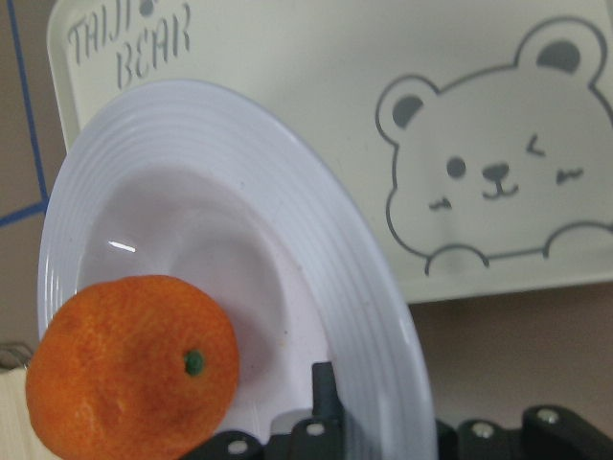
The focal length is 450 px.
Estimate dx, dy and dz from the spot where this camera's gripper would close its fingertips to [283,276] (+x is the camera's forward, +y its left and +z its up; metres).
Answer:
(0.013, 0.021, 0.040)

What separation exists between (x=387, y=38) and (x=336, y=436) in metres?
0.197

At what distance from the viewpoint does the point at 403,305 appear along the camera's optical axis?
11.9 cm

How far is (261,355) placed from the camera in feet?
0.616

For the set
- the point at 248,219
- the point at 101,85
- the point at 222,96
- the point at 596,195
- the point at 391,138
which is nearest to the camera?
the point at 222,96

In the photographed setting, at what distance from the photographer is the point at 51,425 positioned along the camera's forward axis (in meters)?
0.150

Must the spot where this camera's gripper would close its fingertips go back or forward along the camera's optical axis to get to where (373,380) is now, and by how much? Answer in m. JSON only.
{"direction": "back", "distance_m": 0.037}

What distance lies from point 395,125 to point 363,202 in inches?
1.77

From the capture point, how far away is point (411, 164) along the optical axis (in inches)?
9.18

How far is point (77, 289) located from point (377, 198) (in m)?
0.161

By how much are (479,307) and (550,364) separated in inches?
1.58

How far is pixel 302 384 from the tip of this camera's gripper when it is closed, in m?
0.021

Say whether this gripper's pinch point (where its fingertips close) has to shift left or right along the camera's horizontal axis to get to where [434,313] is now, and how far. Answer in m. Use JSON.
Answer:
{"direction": "right", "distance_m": 0.054}

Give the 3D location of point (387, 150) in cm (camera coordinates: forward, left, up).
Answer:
(23.8, -4.2, 4.2)

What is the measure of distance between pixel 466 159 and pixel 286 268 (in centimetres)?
11.1

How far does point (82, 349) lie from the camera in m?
0.156

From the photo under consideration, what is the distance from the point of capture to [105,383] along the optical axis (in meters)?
0.150

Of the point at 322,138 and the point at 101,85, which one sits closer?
the point at 322,138

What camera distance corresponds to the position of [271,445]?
4.49 inches

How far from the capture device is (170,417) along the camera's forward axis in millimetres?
157

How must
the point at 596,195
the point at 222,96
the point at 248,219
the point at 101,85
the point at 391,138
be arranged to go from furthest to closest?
the point at 101,85
the point at 391,138
the point at 596,195
the point at 248,219
the point at 222,96

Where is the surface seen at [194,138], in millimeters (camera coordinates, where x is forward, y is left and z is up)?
(155, 39, 32)

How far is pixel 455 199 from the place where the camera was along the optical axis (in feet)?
0.735

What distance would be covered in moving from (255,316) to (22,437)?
413 millimetres

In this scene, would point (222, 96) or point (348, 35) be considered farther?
point (348, 35)

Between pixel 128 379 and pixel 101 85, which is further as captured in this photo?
pixel 101 85

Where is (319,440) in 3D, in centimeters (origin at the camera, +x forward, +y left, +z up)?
(10.7, -0.3, -5.0)
